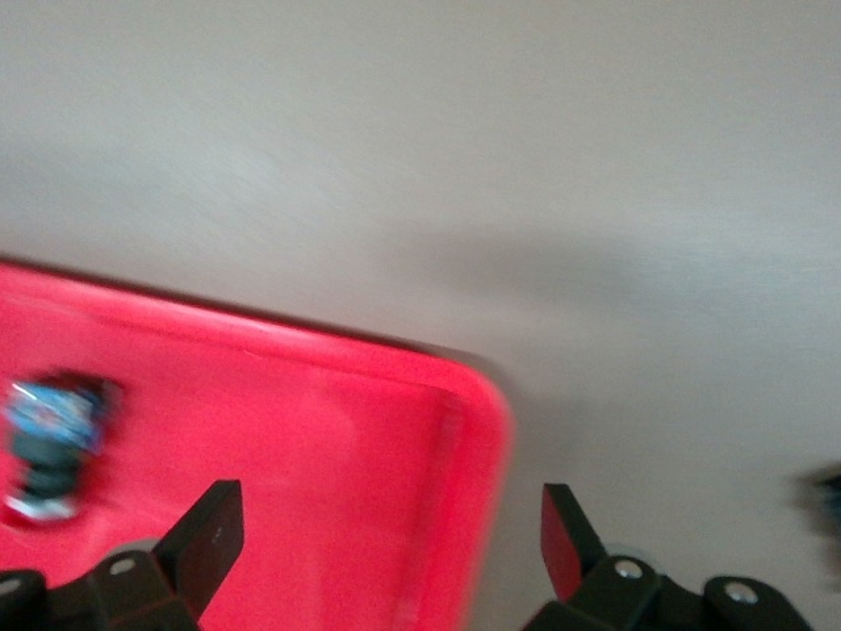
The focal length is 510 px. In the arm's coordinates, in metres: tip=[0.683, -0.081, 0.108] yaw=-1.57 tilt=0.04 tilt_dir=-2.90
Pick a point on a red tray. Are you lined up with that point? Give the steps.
Red tray: pixel (365, 447)
Spot straight below the gripper: (403, 409)
Gap right in the image: about -0.021 m
Gap up in the image: about -0.021 m
Image right, in the arm's axes = (cos(yaw), sin(yaw)) = (cos(-1.57), sin(-1.57)) = (0.001, -1.000)
Image up, in the arm's axes = (-sin(yaw), cos(yaw)) = (1.000, 0.001)
Move = gap right * image right + gap up * image up = -0.021 * (0.001, -1.000) + (-0.021) * (1.000, 0.001) = (-0.021, 0.021) m
Target = tip + move = (0.683, -0.081) + (-0.021, 0.021) = (0.662, -0.060) m
Length of the move = sqrt((-0.021)^2 + 0.021^2) = 0.030 m
Lined up (within 0.02 m)? 0.030 >= 0.02, so no
